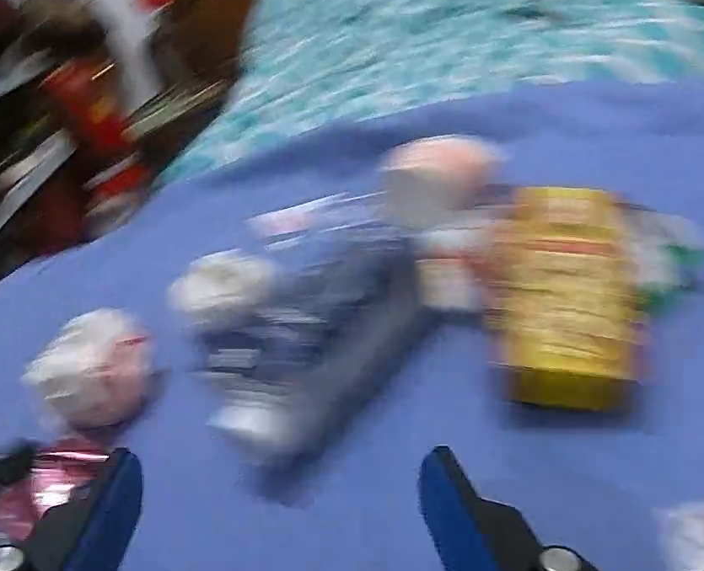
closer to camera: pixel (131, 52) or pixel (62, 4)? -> Pixel (62, 4)
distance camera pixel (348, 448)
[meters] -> 0.22m
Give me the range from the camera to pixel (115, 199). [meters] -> 1.89m
